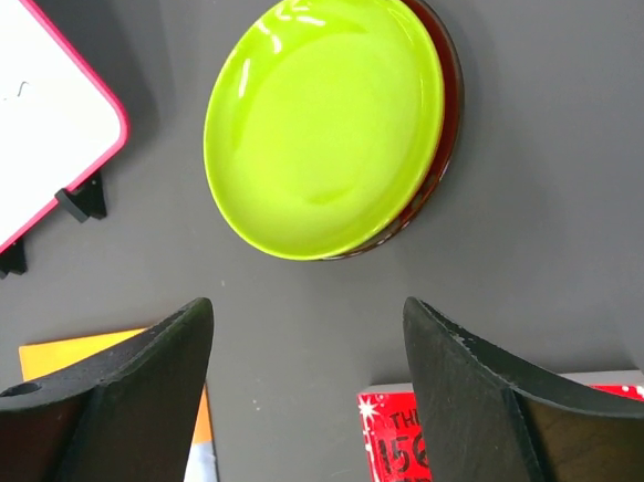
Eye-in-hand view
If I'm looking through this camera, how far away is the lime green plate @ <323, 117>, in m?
Approximately 0.249 meters.
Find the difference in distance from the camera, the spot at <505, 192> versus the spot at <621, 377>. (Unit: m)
Around 0.036 meters, I think.
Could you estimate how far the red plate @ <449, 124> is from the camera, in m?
Roughly 0.212 meters.
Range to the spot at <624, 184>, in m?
0.189 meters, roughly.
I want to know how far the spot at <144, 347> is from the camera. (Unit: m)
Looks like 0.096 meters.
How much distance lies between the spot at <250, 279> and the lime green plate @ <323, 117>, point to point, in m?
Around 0.116 meters, point to point.
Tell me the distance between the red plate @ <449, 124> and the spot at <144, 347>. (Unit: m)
My estimate is 0.174 meters.
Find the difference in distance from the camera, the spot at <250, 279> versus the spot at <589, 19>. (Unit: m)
By about 0.093 meters.
